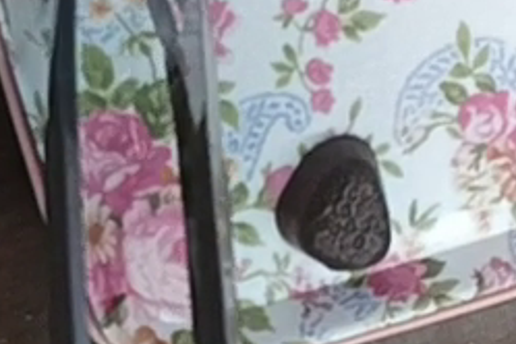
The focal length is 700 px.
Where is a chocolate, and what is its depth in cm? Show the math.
Location: (334, 220)
Opposite edges: (317, 145), (343, 268)
Apparent size = sqrt((343 - 317)**2 + (268 - 145)**2) = 126 px
True size ~ 3.2 cm
Depth = focal length * true size / apparent size = 700 * 3.2 / 126 = 17.8 cm
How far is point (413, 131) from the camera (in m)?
0.177
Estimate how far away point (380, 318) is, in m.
0.177
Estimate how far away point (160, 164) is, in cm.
18.0
